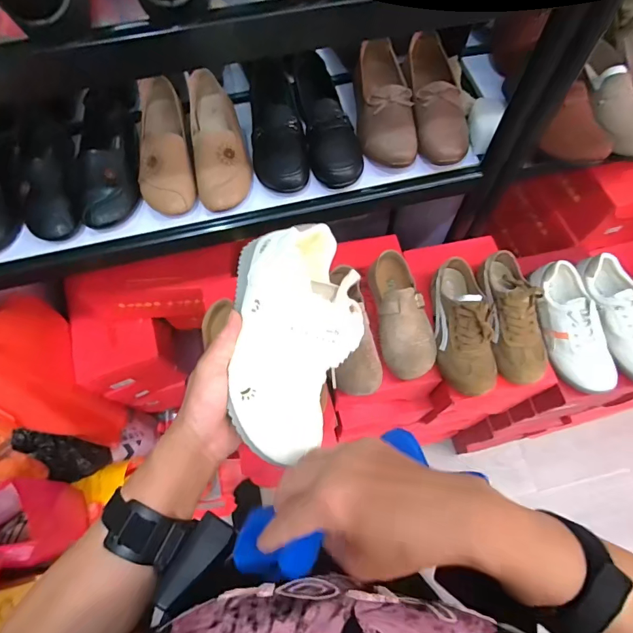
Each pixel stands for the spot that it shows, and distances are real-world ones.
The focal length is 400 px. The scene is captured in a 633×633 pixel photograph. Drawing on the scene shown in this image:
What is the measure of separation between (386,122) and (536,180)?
483 mm

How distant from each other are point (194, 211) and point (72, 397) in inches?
20.57

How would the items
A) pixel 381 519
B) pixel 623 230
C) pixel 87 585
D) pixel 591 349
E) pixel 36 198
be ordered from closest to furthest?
1. pixel 381 519
2. pixel 87 585
3. pixel 36 198
4. pixel 591 349
5. pixel 623 230

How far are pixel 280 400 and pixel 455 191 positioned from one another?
20.64 inches

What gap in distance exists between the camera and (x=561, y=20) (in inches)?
17.52

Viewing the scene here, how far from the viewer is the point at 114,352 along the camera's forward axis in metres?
0.92

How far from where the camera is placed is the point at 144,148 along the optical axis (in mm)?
612

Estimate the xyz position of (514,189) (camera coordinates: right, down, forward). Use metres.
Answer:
(0.480, -0.307, 0.967)

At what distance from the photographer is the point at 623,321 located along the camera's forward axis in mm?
667

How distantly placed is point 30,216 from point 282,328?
0.47 metres

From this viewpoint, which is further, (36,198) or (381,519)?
(36,198)

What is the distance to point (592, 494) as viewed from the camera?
4.158 feet

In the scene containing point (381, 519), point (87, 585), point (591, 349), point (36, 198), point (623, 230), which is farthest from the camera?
point (623, 230)

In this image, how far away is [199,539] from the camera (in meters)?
0.31

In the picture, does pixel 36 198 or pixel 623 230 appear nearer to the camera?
pixel 36 198

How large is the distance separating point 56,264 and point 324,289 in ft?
1.57

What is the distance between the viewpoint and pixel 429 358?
2.152 ft

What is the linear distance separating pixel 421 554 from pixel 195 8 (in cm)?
47.7

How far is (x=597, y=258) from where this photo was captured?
69.6cm

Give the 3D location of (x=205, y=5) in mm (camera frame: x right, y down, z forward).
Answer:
(-104, -290, 371)

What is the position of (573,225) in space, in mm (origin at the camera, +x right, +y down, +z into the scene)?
(539, -191, 835)

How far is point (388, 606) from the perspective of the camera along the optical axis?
22.3 centimetres

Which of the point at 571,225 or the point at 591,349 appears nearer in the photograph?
the point at 591,349
